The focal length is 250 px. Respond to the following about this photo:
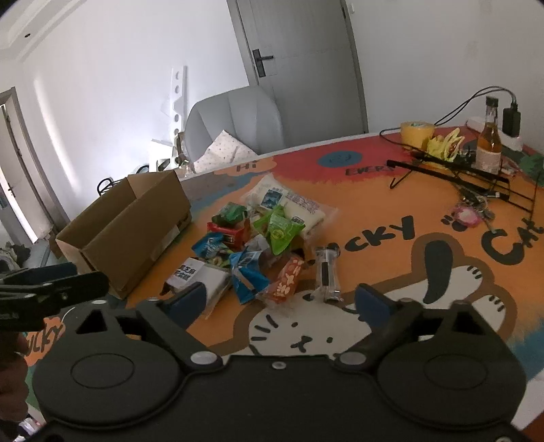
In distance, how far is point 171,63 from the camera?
5.209 ft

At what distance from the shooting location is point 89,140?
1869 mm

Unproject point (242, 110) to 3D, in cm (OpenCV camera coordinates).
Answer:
(-17.0, -53.3, 110.8)

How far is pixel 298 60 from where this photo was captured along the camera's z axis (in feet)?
5.400

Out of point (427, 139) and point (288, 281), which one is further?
point (427, 139)

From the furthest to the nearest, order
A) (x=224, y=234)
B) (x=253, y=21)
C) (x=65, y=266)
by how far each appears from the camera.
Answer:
(x=253, y=21) > (x=224, y=234) > (x=65, y=266)

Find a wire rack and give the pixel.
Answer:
(459, 177)

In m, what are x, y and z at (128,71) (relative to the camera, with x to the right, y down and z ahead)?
(-1.269, -1.281, 1.571)

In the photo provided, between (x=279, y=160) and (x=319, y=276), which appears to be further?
(x=279, y=160)

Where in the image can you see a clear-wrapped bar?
(326, 275)

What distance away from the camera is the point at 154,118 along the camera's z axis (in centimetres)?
182.7

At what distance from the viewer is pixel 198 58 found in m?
1.596

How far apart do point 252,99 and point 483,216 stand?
3.509 feet

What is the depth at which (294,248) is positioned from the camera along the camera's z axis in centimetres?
30.5

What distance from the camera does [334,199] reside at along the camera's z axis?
389 mm

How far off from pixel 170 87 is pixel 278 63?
34.36 inches

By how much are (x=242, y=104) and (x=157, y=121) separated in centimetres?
116.5

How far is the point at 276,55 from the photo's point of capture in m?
1.622

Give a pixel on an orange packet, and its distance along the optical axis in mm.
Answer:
[287,281], 247 mm

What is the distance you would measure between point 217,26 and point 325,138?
1.293 metres
